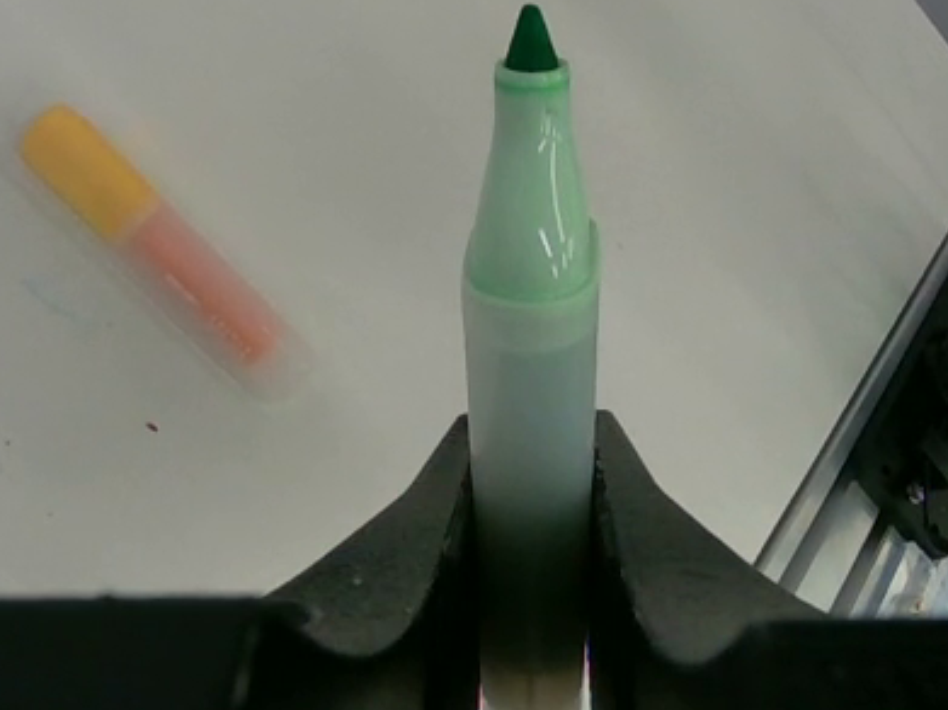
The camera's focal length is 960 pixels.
- Before the grasp: does the orange pen located at (69, 153) fit within a 4.7 cm grip aperture? Reply YES or NO.
- YES
- closer to camera: the orange pen located at (69, 153) or the pale mint green pen located at (532, 260)?
- Comparing the orange pen located at (69, 153) and the pale mint green pen located at (532, 260), the smaller distance from the camera belongs to the pale mint green pen.
- Give the true size of the orange pen located at (69, 153) along its longest axis. Roughly is fine.
- The real-world length of the orange pen located at (69, 153) comes to approximately 11 cm.
- What is the distance between the pale mint green pen located at (532, 260) and the orange pen located at (69, 153), measured point to point? Roughly is fine.
- As the crow flies, the pale mint green pen located at (532, 260) to the orange pen located at (69, 153) is 25 cm.
